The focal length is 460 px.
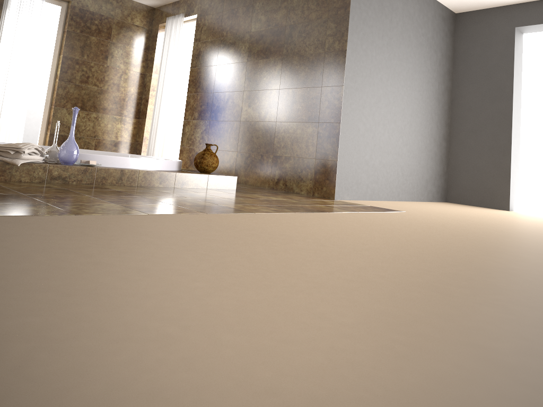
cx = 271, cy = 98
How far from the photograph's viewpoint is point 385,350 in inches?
31.1

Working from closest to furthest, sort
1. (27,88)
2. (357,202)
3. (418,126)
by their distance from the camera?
(357,202) → (418,126) → (27,88)

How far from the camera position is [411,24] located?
17.4ft

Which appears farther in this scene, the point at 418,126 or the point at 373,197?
the point at 418,126

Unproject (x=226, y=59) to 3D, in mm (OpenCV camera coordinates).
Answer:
(-568, -483, 5737)

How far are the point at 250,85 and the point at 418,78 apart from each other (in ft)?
6.51

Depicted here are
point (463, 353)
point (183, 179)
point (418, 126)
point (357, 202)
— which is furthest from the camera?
point (418, 126)

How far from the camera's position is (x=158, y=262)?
1.24m

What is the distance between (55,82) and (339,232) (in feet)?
17.5

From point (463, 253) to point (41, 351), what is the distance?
172 cm

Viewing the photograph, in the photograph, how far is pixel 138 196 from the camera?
111 inches

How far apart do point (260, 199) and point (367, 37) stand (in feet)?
6.96

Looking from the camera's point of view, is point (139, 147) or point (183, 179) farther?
point (139, 147)

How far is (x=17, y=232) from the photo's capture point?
1.43m

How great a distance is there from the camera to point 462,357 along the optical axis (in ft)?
2.59

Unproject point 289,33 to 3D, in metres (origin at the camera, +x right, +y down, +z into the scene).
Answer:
(0.19, -0.71, 5.01)

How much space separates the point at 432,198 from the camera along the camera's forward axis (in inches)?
219

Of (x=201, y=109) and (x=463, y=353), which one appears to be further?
(x=201, y=109)

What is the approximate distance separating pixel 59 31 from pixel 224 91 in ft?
8.47

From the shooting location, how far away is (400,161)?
16.6 feet

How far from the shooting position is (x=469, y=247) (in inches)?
82.4

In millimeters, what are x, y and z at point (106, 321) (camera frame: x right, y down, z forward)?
(-283, 385, 787)

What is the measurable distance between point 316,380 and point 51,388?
1.15ft
